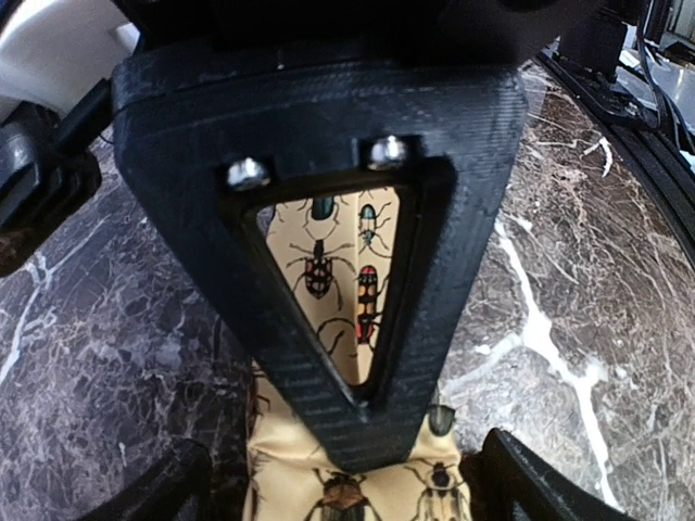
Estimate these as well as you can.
Q: If I drew a straight line from the surface at (591, 105) to the surface at (53, 70), how long would it be? Answer in mm. Digits only.
A: 334
Q: Find how much deeper the surface at (591, 105) is than the surface at (92, 96) in this image. Answer in mm. Digits only.
A: 174
Q: How far back from the lens is the surface at (498, 339)? Answer in mm. Digits only.
A: 120
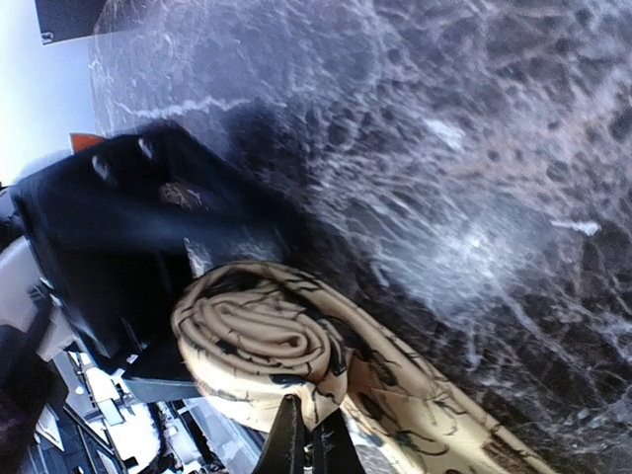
Q: If I drew a straight line from the surface at (53, 212) to the surface at (321, 435), how long would it be? Answer in mm. Digits only.
A: 97
Q: Find how much deeper the surface at (24, 118) is than the surface at (432, 295) in this image. Answer in mm. Digits only.
A: 360
Q: How far back from the lens is the surface at (25, 206)? Answer in mm. Digits only.
A: 89
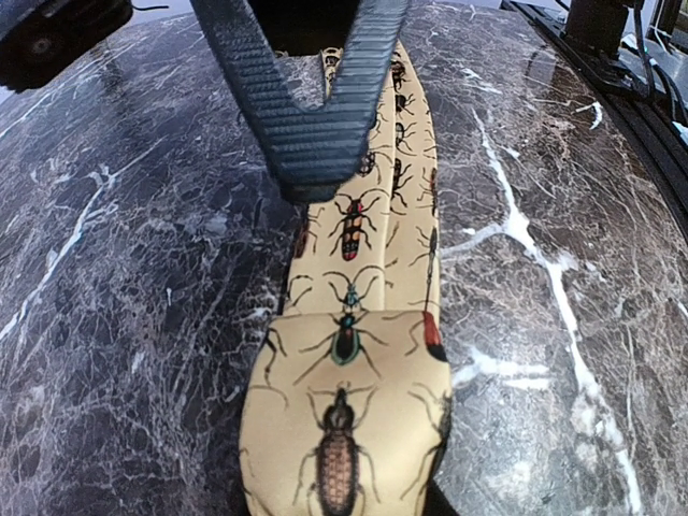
Q: If I drew a straight line from the surface at (173, 386) to the surface at (184, 239), how long would it be? Answer in mm. Digits only.
A: 67
Q: How far back from the lens is the surface at (290, 305)? Answer in mm. Digits only.
A: 122
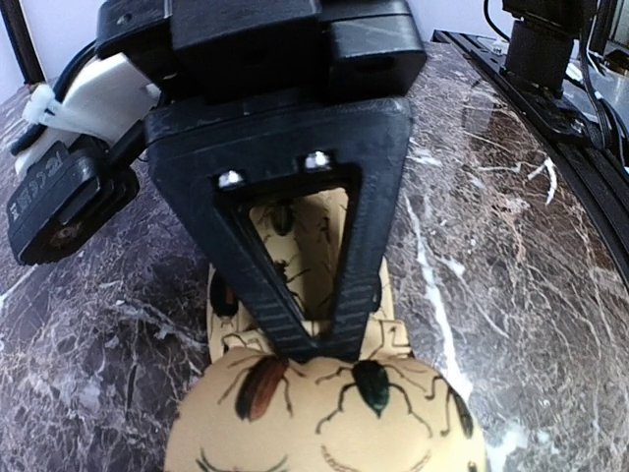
Q: If I drew a straight line from the surface at (592, 194) to the surface at (62, 401), how long would it be? Answer in mm. Digits only.
A: 306
Q: How far back from the lens is the surface at (592, 194)? Answer in mm. Digits only.
A: 165
